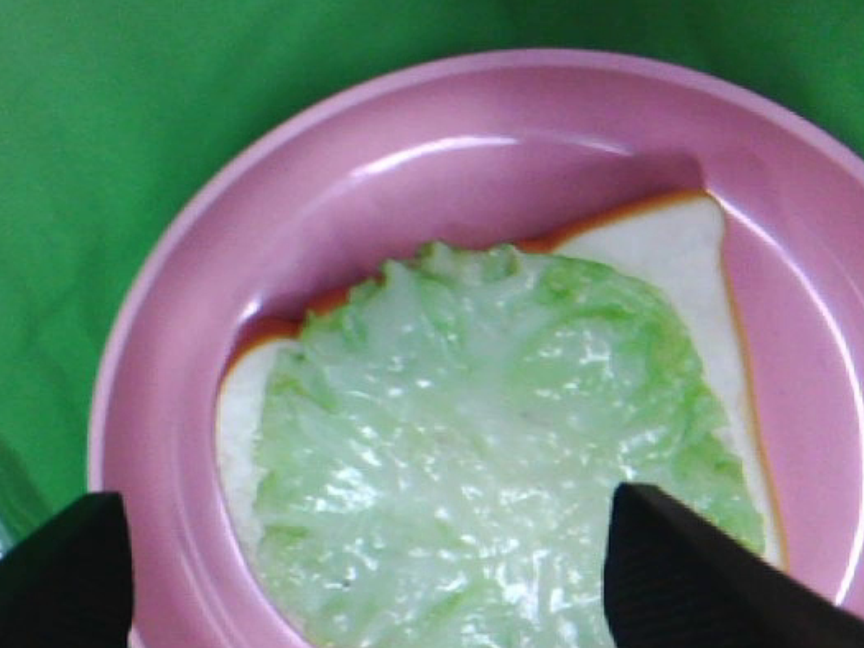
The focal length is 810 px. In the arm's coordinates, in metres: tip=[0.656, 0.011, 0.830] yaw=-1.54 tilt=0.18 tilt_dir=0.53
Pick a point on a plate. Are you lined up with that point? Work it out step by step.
Plate: at (469, 150)
Where the gripper would land: (386, 408)
Error right in the image ≈ 0.018 m
Error up in the image ≈ 0.058 m
Image right, in the arm's axes = (cos(yaw), sin(yaw)) = (cos(-1.54), sin(-1.54)) = (0.031, -1.000)
Image up, in the arm's axes = (-sin(yaw), cos(yaw)) = (1.000, 0.031)
Move = error right × image right + error up × image up = 0.018 × (0.031, -1.000) + 0.058 × (1.000, 0.031) = (0.059, -0.016) m
Goal = tip + move = (0.656, 0.011) + (0.059, -0.016) = (0.715, -0.005) m
Length of the move = √(0.059² + (-0.016)²) = 0.061 m
Lined up (within 0.02 m)? 0.061 ≥ 0.02, so no
